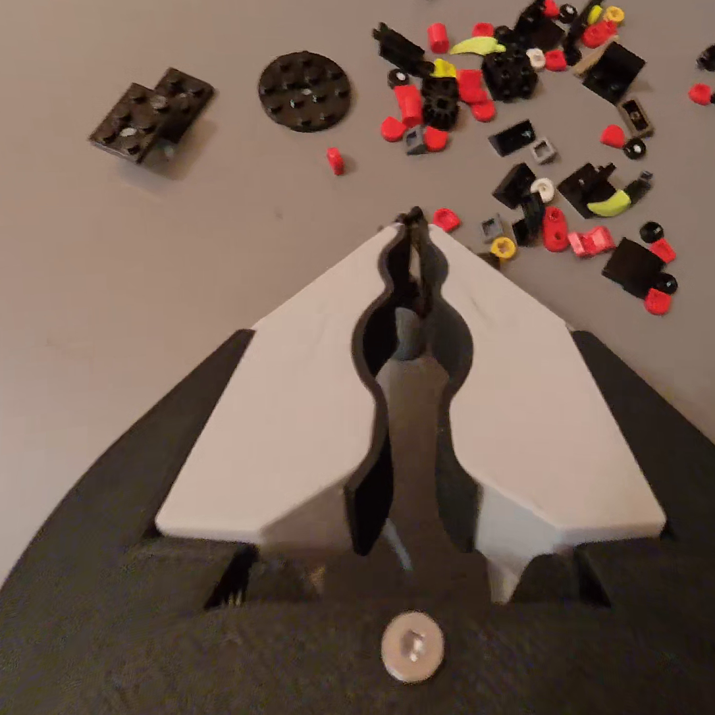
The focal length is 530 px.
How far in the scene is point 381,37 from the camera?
0.18 m

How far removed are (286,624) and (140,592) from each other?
19 millimetres

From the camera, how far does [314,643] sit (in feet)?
0.18

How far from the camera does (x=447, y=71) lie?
0.594 ft

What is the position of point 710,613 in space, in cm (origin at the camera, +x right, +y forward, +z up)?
(3.8, 5.6, -2.7)

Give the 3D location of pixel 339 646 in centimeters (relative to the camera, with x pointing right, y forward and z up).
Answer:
(-0.1, 5.5, -2.6)

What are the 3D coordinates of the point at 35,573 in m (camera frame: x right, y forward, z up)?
(-0.035, 0.068, -0.023)

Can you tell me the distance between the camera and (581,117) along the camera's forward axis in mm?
183

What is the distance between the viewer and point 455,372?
10.5 cm

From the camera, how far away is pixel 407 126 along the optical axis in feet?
0.58

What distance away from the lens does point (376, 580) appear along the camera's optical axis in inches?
6.01

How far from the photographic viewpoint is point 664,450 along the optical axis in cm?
7.2

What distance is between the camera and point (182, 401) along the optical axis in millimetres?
87
